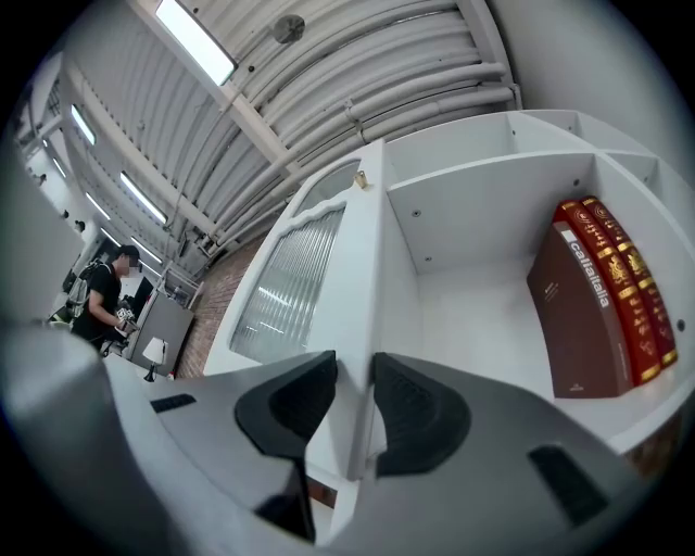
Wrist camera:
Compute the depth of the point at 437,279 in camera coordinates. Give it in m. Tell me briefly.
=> Looks like 0.362m.
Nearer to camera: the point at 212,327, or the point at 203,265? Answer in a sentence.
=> The point at 212,327 is nearer.
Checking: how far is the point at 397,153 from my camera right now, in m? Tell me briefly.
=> Somewhere near 0.435m.
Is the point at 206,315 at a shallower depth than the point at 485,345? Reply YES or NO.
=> NO
